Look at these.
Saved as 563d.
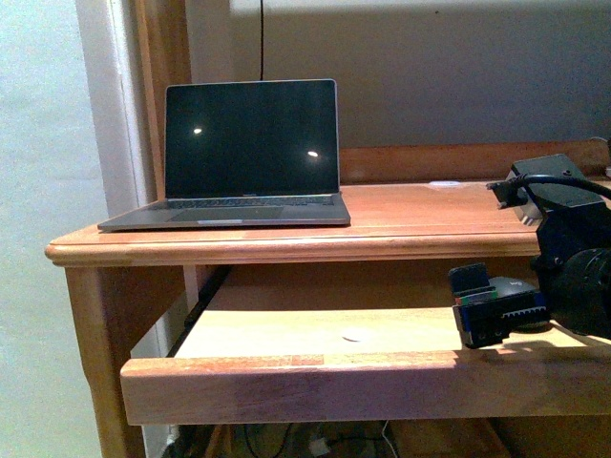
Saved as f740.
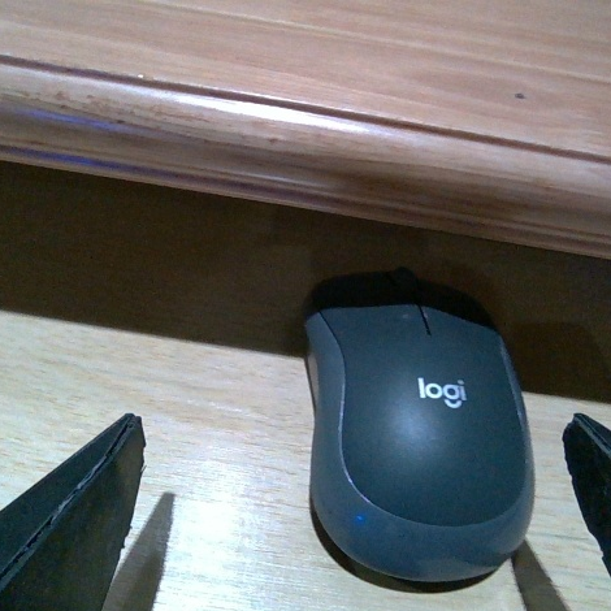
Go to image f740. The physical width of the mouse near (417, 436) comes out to 5 centimetres.
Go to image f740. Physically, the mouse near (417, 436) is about 8 centimetres in length.
